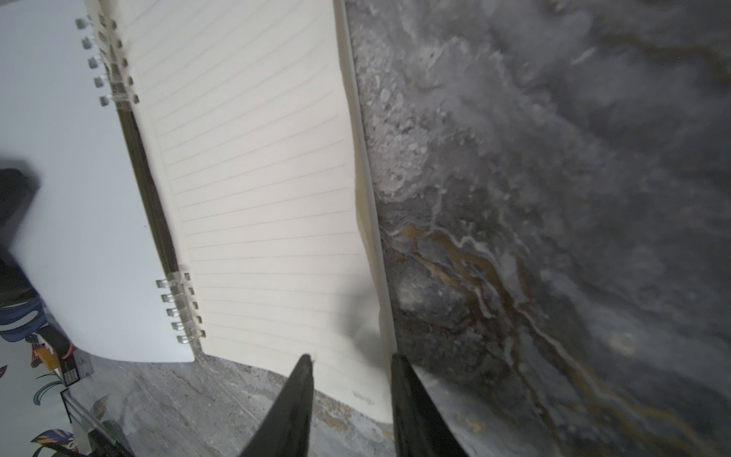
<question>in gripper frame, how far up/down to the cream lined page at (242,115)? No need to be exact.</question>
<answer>Go 0.08 m up.</answer>
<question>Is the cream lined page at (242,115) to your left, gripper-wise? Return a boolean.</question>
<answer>True</answer>
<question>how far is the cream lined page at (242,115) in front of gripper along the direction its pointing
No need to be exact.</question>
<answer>0.05 m from the fingertips.</answer>
